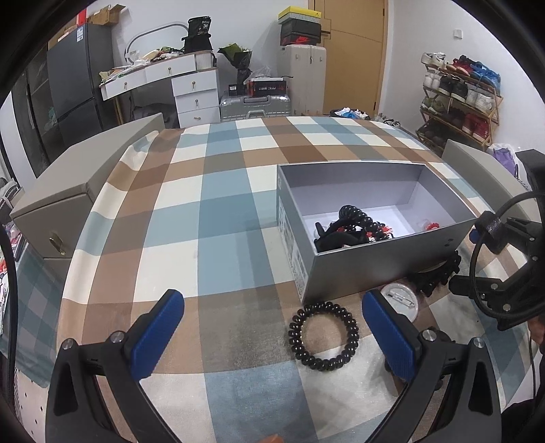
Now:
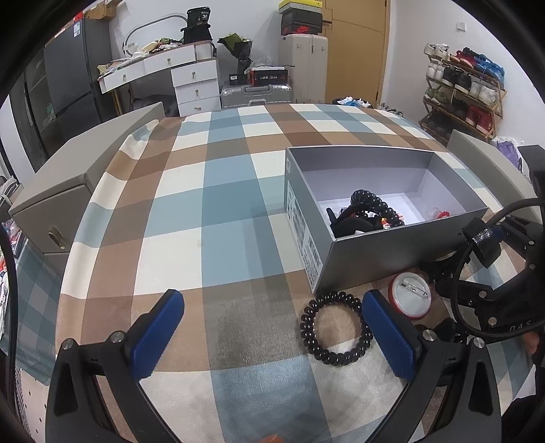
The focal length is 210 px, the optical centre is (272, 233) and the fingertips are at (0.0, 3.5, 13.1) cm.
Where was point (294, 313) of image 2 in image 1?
[283, 321]
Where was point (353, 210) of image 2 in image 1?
[341, 224]
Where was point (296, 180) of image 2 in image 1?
[285, 197]
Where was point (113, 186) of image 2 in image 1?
[113, 196]
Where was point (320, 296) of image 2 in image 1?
[308, 306]
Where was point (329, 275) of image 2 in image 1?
[315, 286]
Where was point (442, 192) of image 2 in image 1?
[433, 203]
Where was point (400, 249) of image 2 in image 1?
[387, 261]
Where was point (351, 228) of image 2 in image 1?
[337, 242]
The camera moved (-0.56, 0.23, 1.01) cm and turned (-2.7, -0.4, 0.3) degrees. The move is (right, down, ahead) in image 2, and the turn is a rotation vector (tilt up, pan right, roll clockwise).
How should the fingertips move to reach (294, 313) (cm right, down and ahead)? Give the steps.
Same point in image 1: (283, 321)
Lens distortion: small
Without the rotation = (283, 321) rotated by (2.7, 0.4, -0.3) degrees = (285, 310)
Parallax in x = 285 − 294 = -9 px, too small to triangulate
Estimated depth ≈ 13.5 cm
Right of the camera ≈ 1.5 cm
Down from the camera ≈ 5.5 cm
Offset = (right, down, depth) − fingertips = (1.5, 5.5, 13.5) − (0.0, 3.5, 13.1) = (1.5, 2.0, 0.4) cm
If I closed now, would that point be between the fingertips? no
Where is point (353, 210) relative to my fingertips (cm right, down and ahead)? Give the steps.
Same point in image 1: (341, 224)
Lens distortion: too large to triangulate
Estimated depth ≈ 14.3 cm
Right of the camera ≈ 5.8 cm
Down from the camera ≈ -1.6 cm
Offset = (right, down, depth) − fingertips = (5.8, -1.6, 14.3) − (0.0, 3.5, 13.1) = (5.8, -5.1, 1.2) cm
If I closed now, would that point be between the fingertips? no
